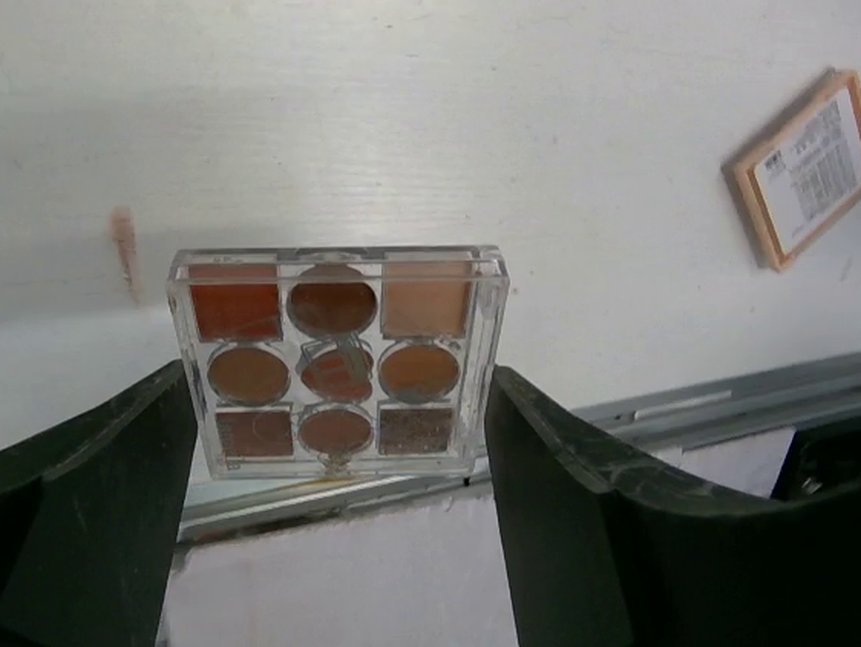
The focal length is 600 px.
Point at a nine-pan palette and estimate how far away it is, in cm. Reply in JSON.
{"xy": [339, 361], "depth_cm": 13.6}
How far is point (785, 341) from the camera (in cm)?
34.1
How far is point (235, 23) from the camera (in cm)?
19.1
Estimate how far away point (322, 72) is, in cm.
20.5
